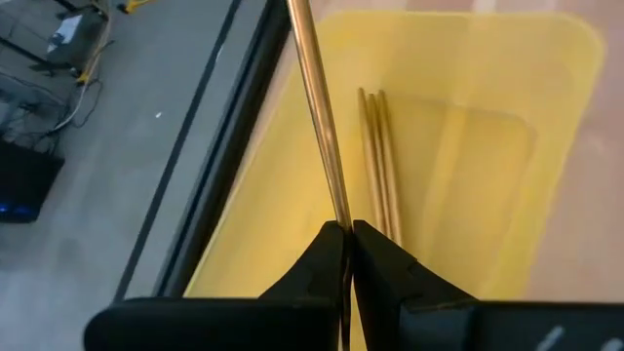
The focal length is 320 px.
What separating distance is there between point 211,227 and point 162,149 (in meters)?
1.647

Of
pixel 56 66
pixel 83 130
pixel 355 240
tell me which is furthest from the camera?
pixel 56 66

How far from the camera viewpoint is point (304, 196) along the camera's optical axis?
8.17 inches

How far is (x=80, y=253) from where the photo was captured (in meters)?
1.724

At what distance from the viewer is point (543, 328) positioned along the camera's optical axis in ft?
0.116

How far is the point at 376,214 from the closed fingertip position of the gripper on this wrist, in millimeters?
77

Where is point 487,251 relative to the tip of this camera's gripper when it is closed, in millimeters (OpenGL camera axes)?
(78, -17, -50)

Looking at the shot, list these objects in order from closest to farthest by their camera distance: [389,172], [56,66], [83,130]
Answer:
1. [389,172]
2. [83,130]
3. [56,66]

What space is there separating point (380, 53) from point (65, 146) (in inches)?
104.91

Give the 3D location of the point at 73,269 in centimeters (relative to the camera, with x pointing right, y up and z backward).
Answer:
(-131.7, -49.4, -170.4)

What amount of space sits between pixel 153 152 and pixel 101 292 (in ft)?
2.448

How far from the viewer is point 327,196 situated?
20.7cm

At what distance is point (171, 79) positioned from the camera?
1884mm

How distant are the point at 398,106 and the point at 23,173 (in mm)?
2500

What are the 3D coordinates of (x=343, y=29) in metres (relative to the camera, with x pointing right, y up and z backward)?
(0.016, 0.081, -0.170)

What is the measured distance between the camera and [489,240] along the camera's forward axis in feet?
0.525

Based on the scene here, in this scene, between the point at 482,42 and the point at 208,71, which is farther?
the point at 208,71

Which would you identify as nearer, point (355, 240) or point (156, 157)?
point (355, 240)

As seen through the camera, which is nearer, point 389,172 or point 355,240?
point 355,240

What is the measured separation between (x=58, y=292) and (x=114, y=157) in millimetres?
792

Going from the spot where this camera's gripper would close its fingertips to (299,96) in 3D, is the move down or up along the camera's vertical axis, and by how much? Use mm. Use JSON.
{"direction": "up", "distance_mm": 66}

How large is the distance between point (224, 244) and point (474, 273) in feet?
0.426

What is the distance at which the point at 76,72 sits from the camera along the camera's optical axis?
7.796 feet

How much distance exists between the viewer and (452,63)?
16.3cm

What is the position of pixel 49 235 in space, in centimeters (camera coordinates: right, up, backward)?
(-162.9, -34.6, -191.4)

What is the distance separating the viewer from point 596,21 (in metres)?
0.170

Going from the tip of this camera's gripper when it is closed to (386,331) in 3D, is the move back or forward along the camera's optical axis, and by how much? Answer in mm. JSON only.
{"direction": "back", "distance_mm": 43}
